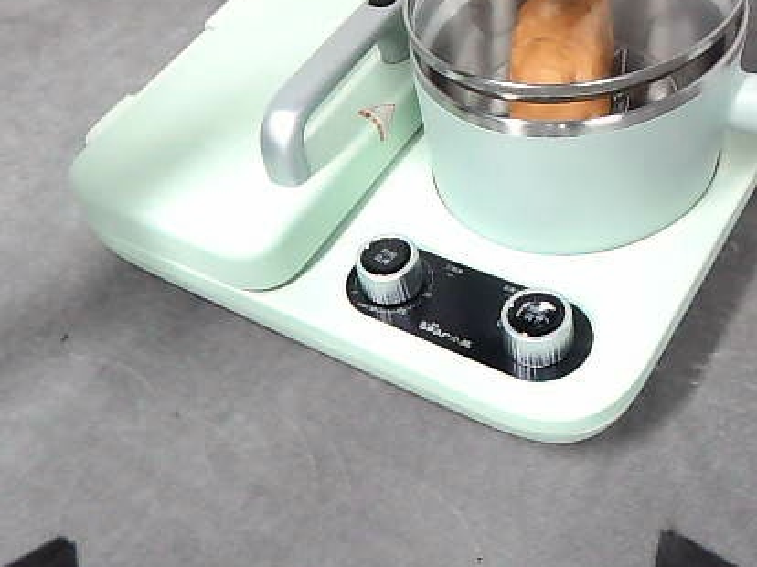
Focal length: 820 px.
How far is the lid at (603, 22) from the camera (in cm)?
37.4
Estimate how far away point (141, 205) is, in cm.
45.8
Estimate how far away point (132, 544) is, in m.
0.438
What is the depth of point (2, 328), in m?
0.548
